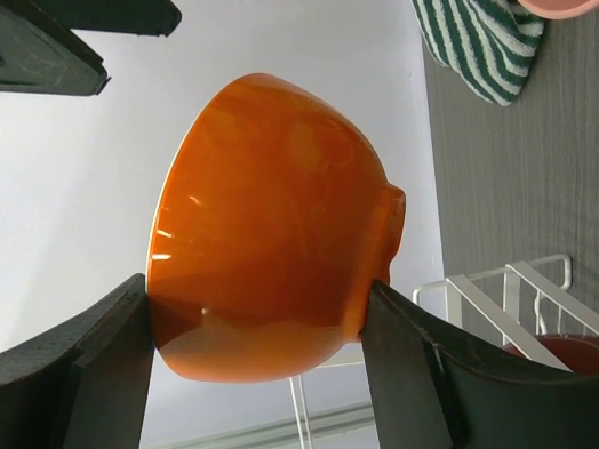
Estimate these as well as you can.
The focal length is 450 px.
Q1. Can you estimate how wide the orange bowl located at (277, 226) actually is? Round it. Tell me briefly.
A1. Looks like 7 cm.

Q2. Which of these is closer to the viewer: the orange bowl located at (277, 226) or the green striped cloth located at (480, 32)? Answer in a sentence.
A2. The orange bowl is closer to the camera.

